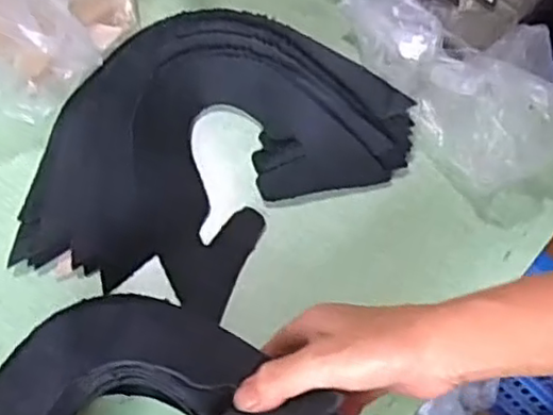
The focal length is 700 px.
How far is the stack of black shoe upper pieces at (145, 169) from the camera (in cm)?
49.7
